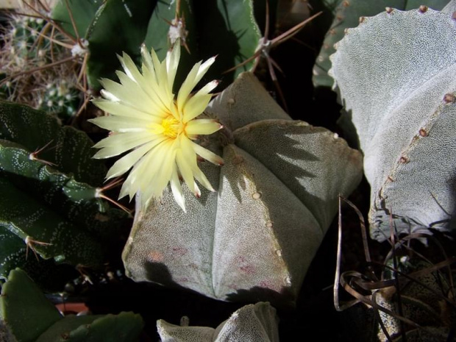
* **the yellow flower breadth:** 5.6 cm
* **approx. length of the flower petal at (125,110):** 2.8 cm
* **range to the dry plant stem at (338,267):** 28.8 cm
